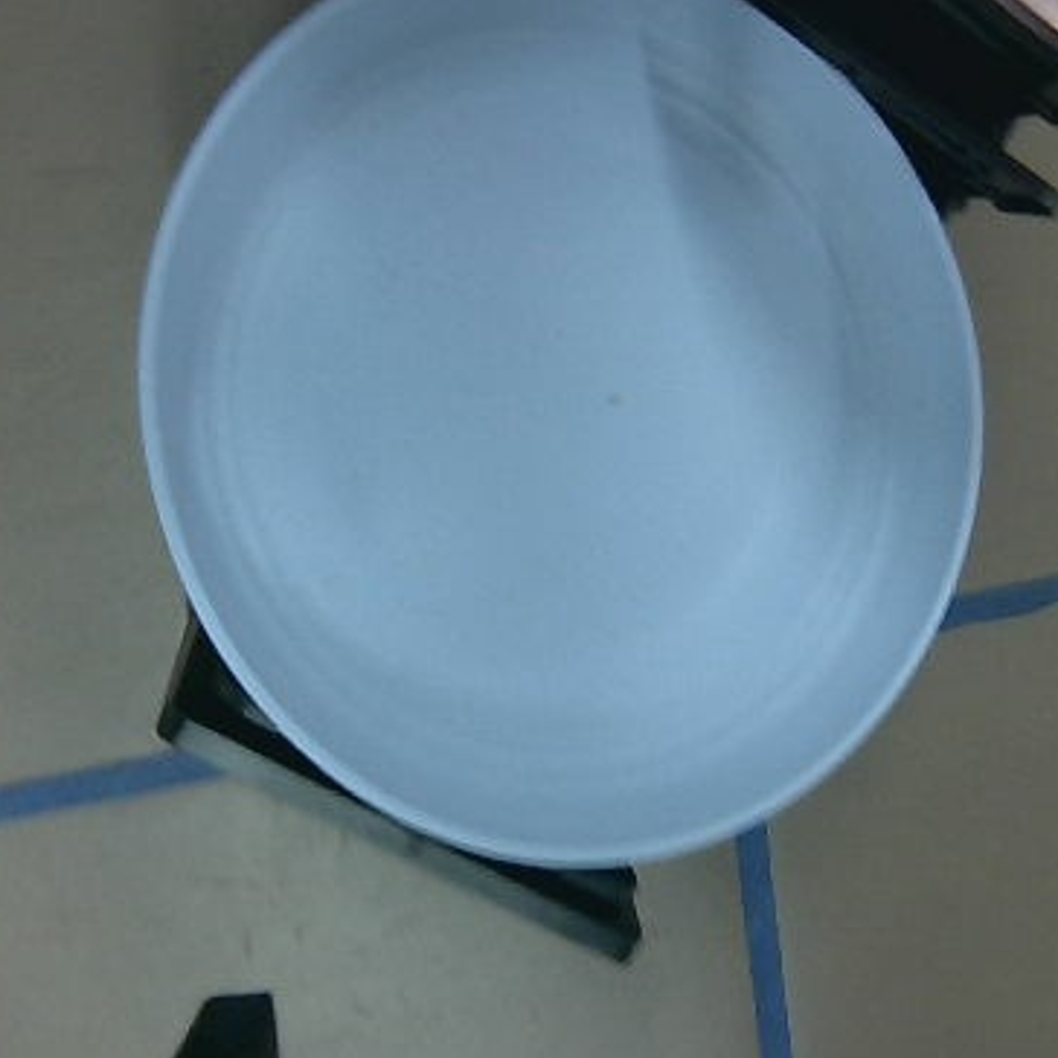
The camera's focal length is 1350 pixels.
What's the actual width across the plate at (562, 373)?
Options: 415 mm | 201 mm
201 mm
